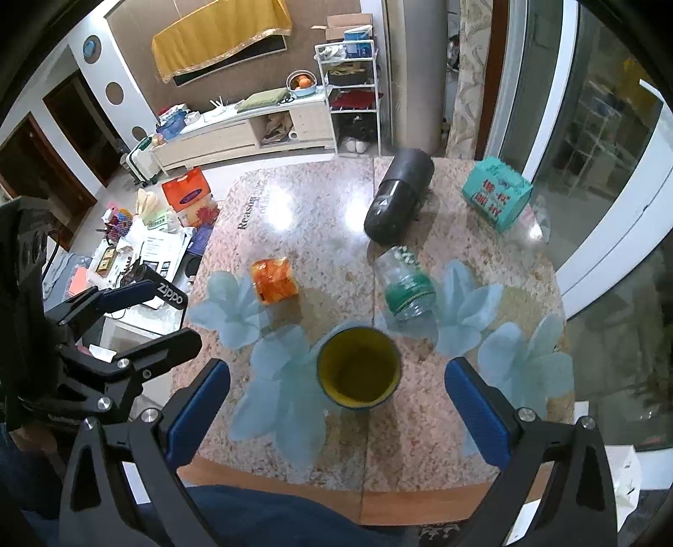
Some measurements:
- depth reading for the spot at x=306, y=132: 159.6 cm.
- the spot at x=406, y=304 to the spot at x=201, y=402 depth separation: 21.5 cm.
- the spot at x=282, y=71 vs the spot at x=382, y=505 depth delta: 116.5 cm.
